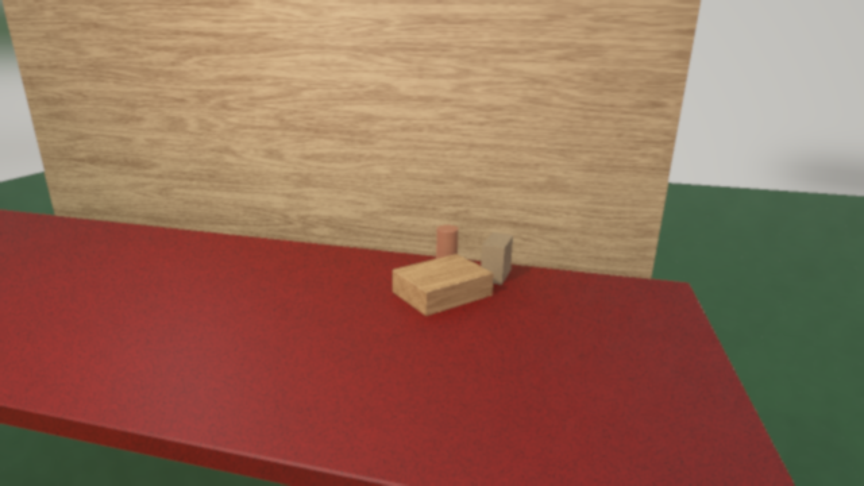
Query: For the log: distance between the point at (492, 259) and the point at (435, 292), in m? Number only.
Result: 0.14
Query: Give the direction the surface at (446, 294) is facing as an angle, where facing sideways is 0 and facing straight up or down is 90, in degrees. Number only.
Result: 1
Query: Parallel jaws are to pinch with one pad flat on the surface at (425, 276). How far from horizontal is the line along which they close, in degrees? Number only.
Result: 90
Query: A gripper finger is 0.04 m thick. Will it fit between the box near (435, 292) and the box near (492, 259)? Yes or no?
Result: no
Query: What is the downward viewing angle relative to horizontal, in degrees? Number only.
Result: 21
